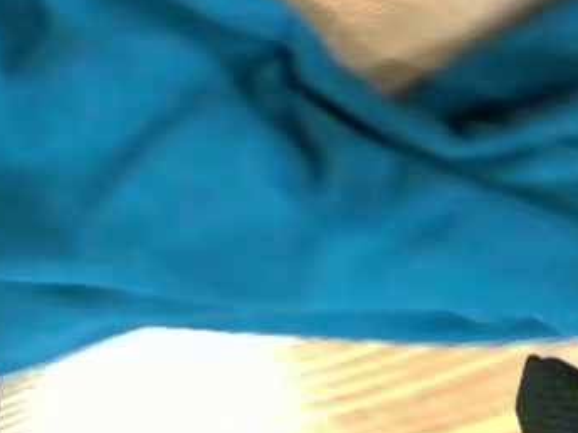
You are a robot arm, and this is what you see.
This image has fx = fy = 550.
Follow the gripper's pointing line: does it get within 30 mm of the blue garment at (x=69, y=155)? No.
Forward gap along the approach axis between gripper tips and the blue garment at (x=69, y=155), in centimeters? 9.2
